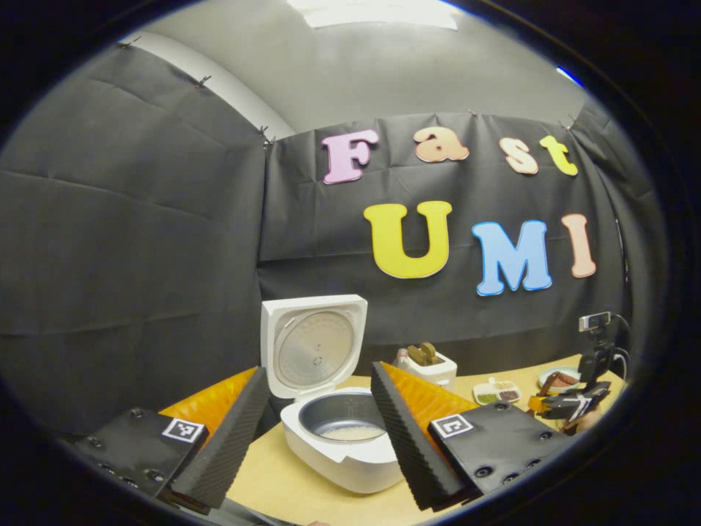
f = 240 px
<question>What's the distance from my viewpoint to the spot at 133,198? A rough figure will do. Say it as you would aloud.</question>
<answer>forty-three centimetres</answer>
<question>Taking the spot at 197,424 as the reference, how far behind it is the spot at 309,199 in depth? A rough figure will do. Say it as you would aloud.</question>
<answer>one hundred two centimetres</answer>
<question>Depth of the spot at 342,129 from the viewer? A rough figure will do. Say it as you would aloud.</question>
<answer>one hundred twelve centimetres</answer>
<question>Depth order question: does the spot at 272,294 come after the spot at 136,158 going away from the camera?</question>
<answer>yes</answer>
